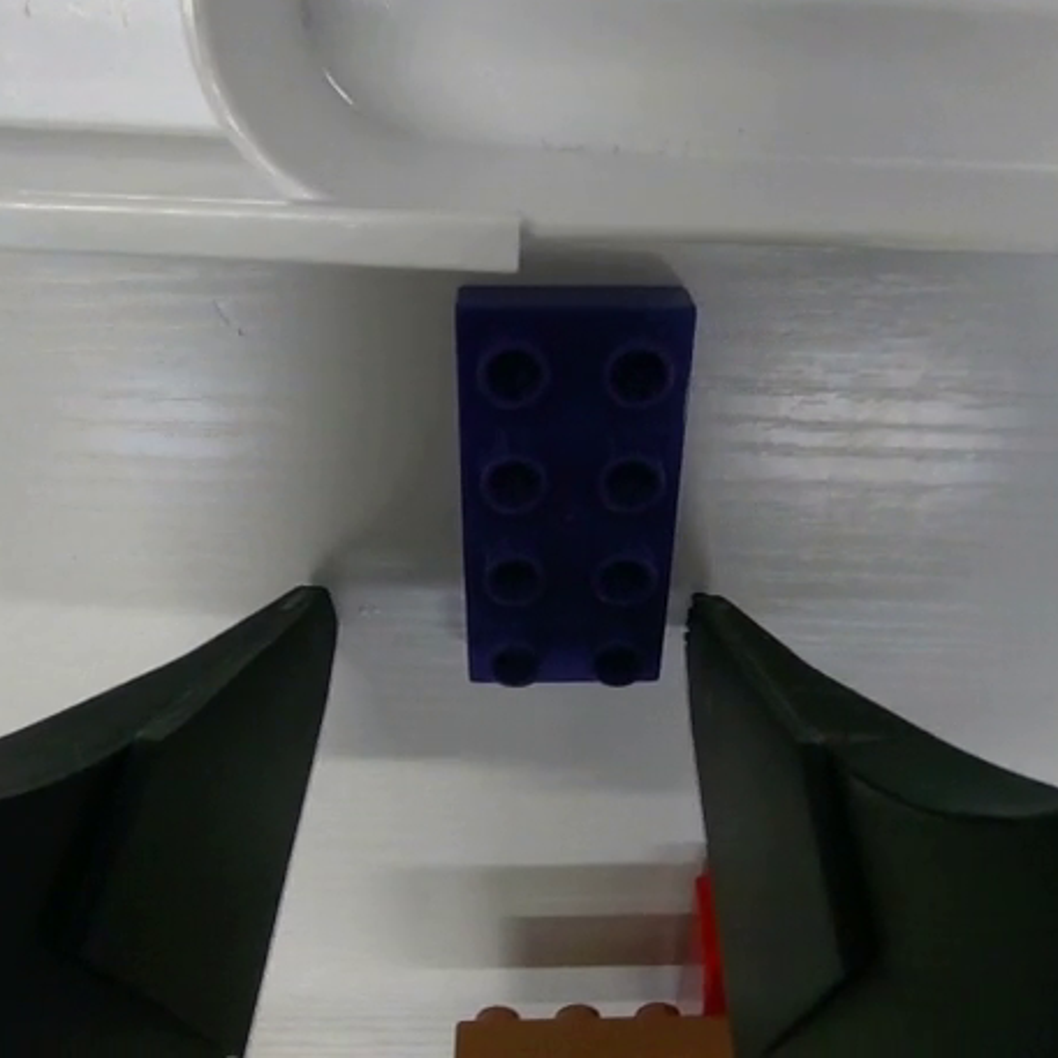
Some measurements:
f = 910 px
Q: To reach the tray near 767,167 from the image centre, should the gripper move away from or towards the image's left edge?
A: away from
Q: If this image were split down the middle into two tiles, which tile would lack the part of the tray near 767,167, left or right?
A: left
